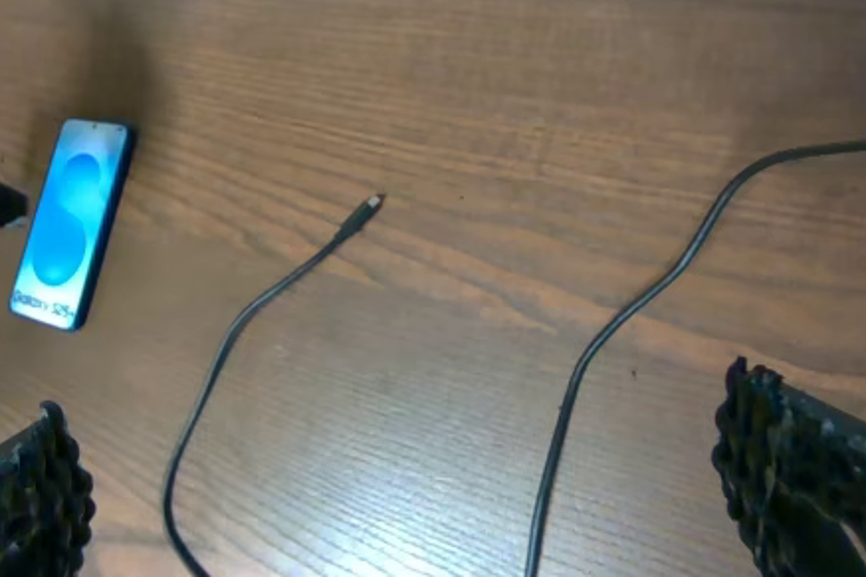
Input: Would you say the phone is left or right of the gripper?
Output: Left.
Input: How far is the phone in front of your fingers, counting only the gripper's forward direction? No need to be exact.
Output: ~34 centimetres.
